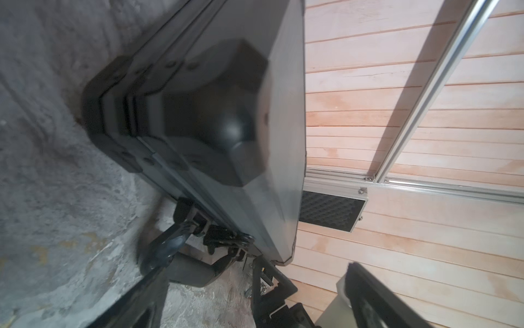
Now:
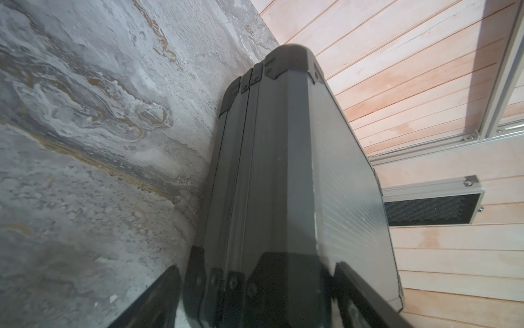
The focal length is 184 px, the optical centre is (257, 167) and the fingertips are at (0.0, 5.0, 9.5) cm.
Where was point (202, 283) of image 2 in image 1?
[120, 75]
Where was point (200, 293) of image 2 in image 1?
[113, 82]
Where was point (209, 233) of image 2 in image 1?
[146, 48]
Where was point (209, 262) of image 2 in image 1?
[137, 62]
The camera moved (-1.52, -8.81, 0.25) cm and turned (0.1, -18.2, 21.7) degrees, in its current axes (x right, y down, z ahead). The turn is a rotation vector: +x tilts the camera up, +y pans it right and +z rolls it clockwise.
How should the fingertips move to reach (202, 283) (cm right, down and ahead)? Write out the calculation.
Match in image 1: (120, 75)
Lens distortion: small, but non-square pixels can throw off triangulation
Depth by eye ≈ 11.4 cm
Right of the camera ≈ -3.4 cm
Down from the camera ≈ 6.7 cm
From the fingertips = (right, down, depth) − fingertips = (-3.4, 6.7, 11.4) − (0.0, 5.0, 9.5) = (-3.4, 1.7, 1.9) cm
Would the fingertips close on that exact spot? no
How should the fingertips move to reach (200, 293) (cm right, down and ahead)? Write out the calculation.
Match in image 1: (113, 82)
Lens distortion: small, but non-square pixels can throw off triangulation
Depth by eye ≈ 11.3 cm
Right of the camera ≈ -3.5 cm
Down from the camera ≈ 7.2 cm
From the fingertips = (right, down, depth) − fingertips = (-3.5, 7.2, 11.3) − (0.0, 5.0, 9.5) = (-3.5, 2.2, 1.8) cm
Would the fingertips close on that exact spot? no
